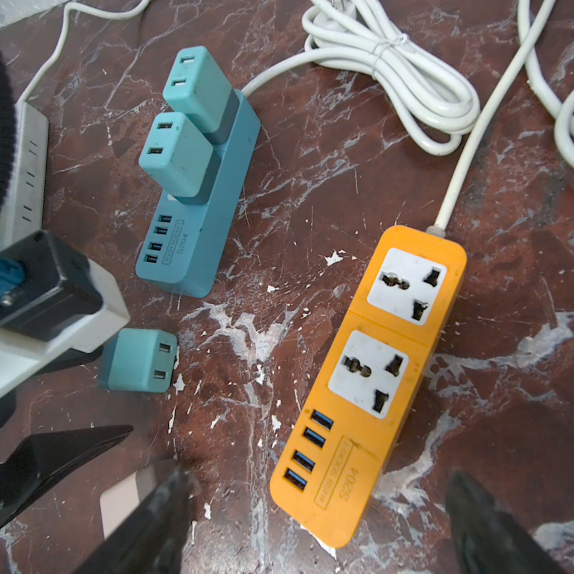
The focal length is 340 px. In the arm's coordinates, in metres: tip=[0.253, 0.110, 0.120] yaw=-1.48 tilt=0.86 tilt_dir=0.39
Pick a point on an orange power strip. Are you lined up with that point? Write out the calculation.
Orange power strip: pixel (350, 421)
Where the gripper would land, going straight down: (369, 460)
Error right in the picture ≈ -0.009 m
Error up in the picture ≈ 0.017 m
Picture right, in the arm's axes = (cos(yaw), sin(yaw)) = (cos(-1.48), sin(-1.48)) = (0.091, -0.996)
Picture up, in the arm's axes = (-sin(yaw), cos(yaw)) = (0.996, 0.091)
Move = error right × picture right + error up × picture up = -0.009 × (0.091, -0.996) + 0.017 × (0.996, 0.091) = (0.016, 0.011) m
New position = tip + move = (0.253, 0.110) + (0.016, 0.011) = (0.269, 0.121) m
Length of the move = √(0.016² + 0.011²) = 0.019 m
Lined up (within 0.02 m)? 0.019 < 0.02, so yes
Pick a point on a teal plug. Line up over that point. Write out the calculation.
Teal plug: pixel (140, 350)
Where the gripper would land, going straight down: (369, 460)
Error right in the picture ≈ -0.159 m
Error up in the picture ≈ 0.061 m
Picture right, in the arm's axes = (cos(yaw), sin(yaw)) = (cos(-1.48), sin(-1.48)) = (0.091, -0.996)
Picture up, in the arm's axes = (-sin(yaw), cos(yaw)) = (0.996, 0.091)
Move = error right × picture right + error up × picture up = -0.159 × (0.091, -0.996) + 0.061 × (0.996, 0.091) = (0.046, 0.164) m
New position = tip + move = (0.253, 0.110) + (0.046, 0.164) = (0.299, 0.274) m
Length of the move = √(0.046² + 0.164²) = 0.170 m
Lined up already (within 0.02 m)? 0.170 ≥ 0.02, so no
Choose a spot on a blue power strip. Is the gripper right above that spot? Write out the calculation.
Blue power strip: pixel (184, 244)
Where the gripper would land, going straight down: (369, 460)
Error right in the picture ≈ -0.129 m
Error up in the picture ≈ 0.131 m
Picture right, in the arm's axes = (cos(yaw), sin(yaw)) = (cos(-1.48), sin(-1.48)) = (0.091, -0.996)
Picture up, in the arm's axes = (-sin(yaw), cos(yaw)) = (0.996, 0.091)
Move = error right × picture right + error up × picture up = -0.129 × (0.091, -0.996) + 0.131 × (0.996, 0.091) = (0.119, 0.140) m
New position = tip + move = (0.253, 0.110) + (0.119, 0.140) = (0.372, 0.250) m
Length of the move = √(0.119² + 0.140²) = 0.184 m
Lined up (within 0.02 m)? 0.184 ≥ 0.02, so no
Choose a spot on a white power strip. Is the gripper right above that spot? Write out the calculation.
White power strip: pixel (20, 219)
Where the gripper would land, going straight down: (369, 460)
Error right in the picture ≈ -0.340 m
Error up in the picture ≈ 0.194 m
Picture right, in the arm's axes = (cos(yaw), sin(yaw)) = (cos(-1.48), sin(-1.48)) = (0.091, -0.996)
Picture up, in the arm's axes = (-sin(yaw), cos(yaw)) = (0.996, 0.091)
Move = error right × picture right + error up × picture up = -0.340 × (0.091, -0.996) + 0.194 × (0.996, 0.091) = (0.162, 0.356) m
New position = tip + move = (0.253, 0.110) + (0.162, 0.356) = (0.415, 0.466) m
Length of the move = √(0.162² + 0.356²) = 0.391 m
Lined up (within 0.02 m)? 0.391 ≥ 0.02, so no
